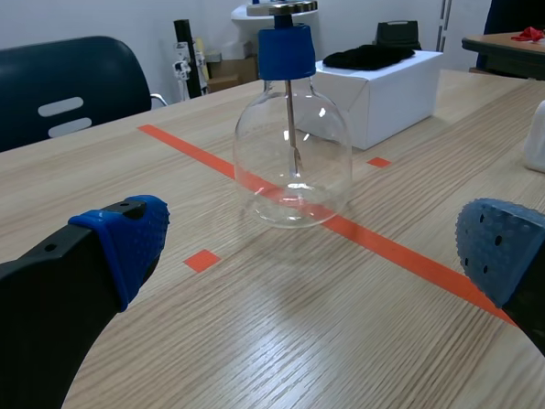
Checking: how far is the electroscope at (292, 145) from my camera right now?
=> approx. 0.248 metres
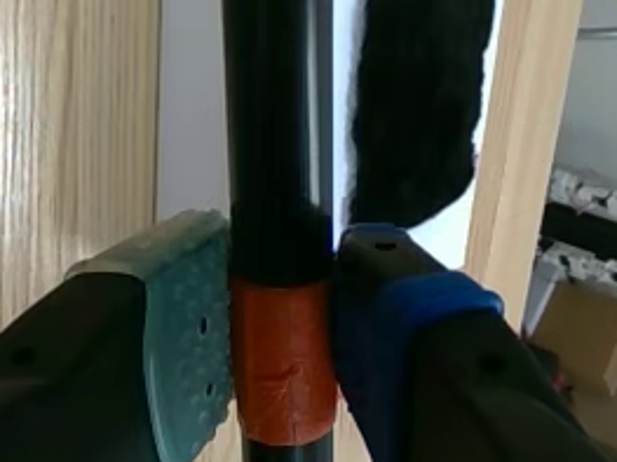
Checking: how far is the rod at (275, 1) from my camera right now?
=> approx. 0.104 metres
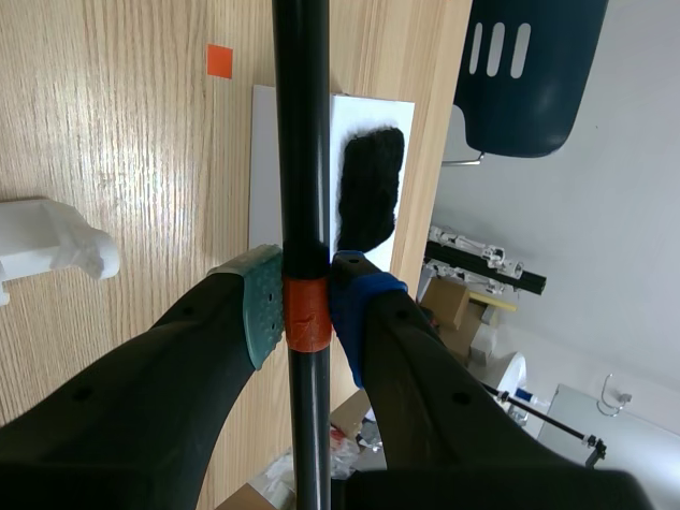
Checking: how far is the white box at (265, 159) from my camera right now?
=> approx. 0.315 metres
